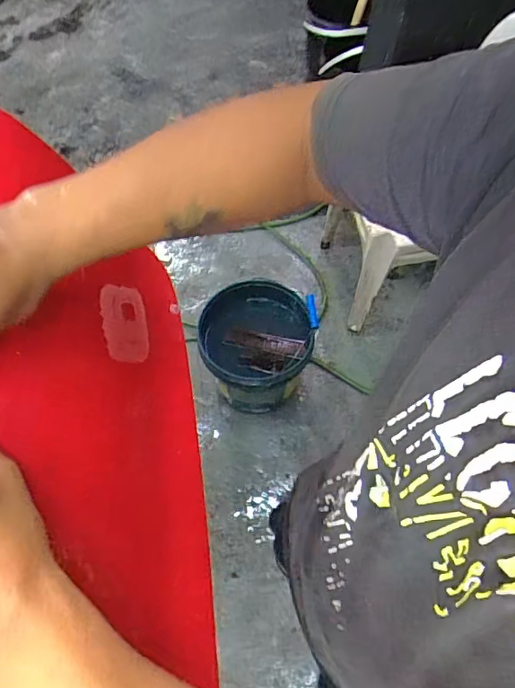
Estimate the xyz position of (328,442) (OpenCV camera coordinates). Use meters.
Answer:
(0.217, 0.298, 1.521)

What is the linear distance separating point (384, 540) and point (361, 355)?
4.418 ft

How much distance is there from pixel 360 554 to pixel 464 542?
11.0cm

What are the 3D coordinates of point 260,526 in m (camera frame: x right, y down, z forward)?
(0.009, 0.516, 1.416)

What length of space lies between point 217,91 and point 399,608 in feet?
8.614

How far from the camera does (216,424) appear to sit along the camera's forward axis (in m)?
1.551

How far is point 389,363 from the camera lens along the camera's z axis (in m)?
1.650

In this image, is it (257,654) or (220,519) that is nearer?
(257,654)

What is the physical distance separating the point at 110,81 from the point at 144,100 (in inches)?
7.87

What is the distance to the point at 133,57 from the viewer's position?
94.61 inches

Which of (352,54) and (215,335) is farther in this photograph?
(352,54)

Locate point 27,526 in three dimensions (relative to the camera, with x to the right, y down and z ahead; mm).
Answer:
(-125, 99, 272)

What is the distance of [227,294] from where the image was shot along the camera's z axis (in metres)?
1.422

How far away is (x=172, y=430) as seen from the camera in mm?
598

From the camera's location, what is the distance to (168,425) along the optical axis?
59.9 cm

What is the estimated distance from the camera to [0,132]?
1.766 feet

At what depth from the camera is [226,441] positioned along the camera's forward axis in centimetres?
152.3

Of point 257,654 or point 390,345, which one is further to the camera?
point 390,345

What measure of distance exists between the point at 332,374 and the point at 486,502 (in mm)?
1382

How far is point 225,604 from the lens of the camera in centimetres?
131.5

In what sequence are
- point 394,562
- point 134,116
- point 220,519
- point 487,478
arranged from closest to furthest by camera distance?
point 487,478, point 394,562, point 220,519, point 134,116

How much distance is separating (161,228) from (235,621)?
123.2 cm

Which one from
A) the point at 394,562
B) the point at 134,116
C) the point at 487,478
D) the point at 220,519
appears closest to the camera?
the point at 487,478
